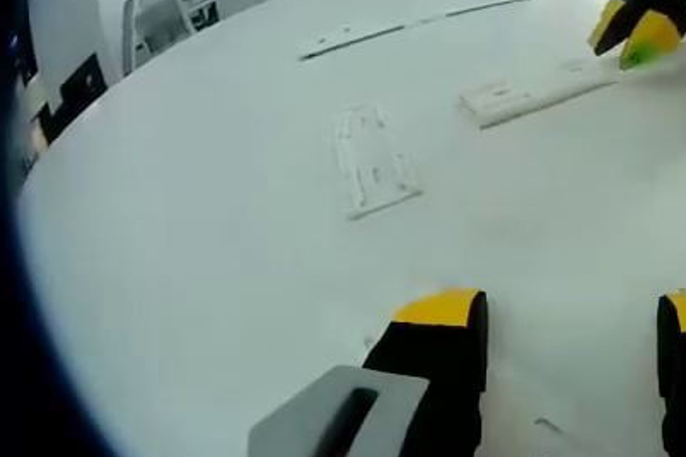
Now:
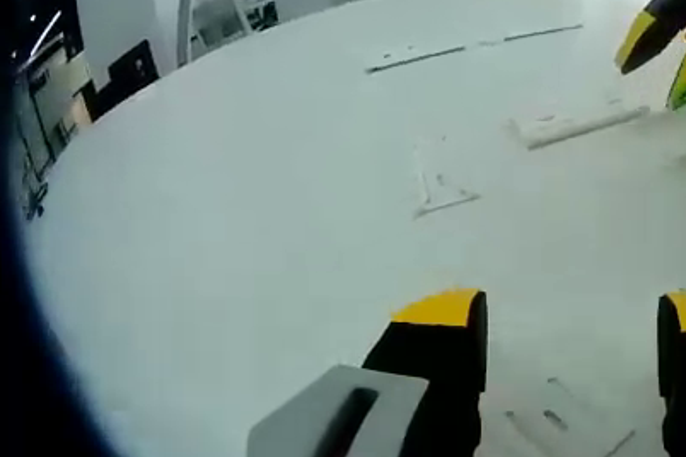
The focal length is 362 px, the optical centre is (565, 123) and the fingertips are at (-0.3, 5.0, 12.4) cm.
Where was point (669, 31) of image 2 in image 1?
[637, 13]
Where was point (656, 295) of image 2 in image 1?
[654, 295]
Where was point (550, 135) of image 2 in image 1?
[504, 112]
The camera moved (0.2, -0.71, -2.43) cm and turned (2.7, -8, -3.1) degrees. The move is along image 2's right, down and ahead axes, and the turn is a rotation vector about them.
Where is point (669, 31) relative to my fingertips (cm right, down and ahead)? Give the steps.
Match in image 1: (637, 13)
Lens distortion: too large to triangulate
Estimated depth: about 25.0 cm
Right of the camera: about 7.6 cm
Down from the camera: about -6.7 cm
Offset = (right, down, depth) - fingertips = (7.6, -6.7, 25.0) - (-0.3, 5.0, 12.4) = (7.9, -11.7, 12.6) cm
Is that point where the fingertips would close? no
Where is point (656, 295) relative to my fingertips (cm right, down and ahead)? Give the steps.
Match in image 1: (654, 295)
Lens distortion: too large to triangulate
Estimated depth: about 15.1 cm
Right of the camera: about 4.2 cm
Down from the camera: about 8.0 cm
Offset = (right, down, depth) - fingertips = (4.2, 8.0, 15.1) - (-0.3, 5.0, 12.4) = (4.5, 3.0, 2.7) cm
Is that point where the fingertips would close? no
